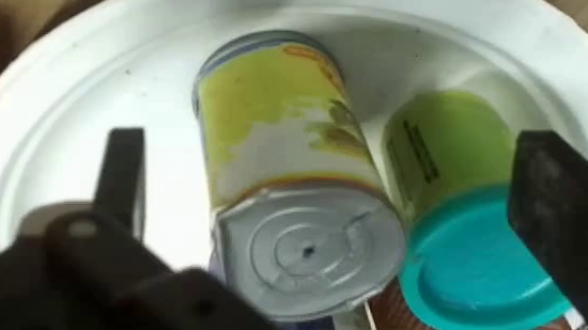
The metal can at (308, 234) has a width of 4.0 centimetres.
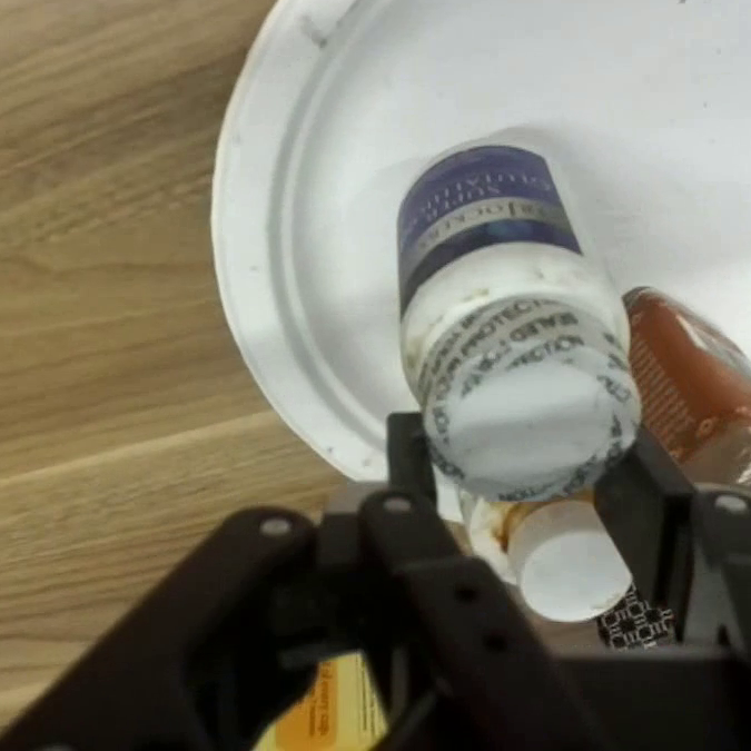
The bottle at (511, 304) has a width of 4.5 centimetres.
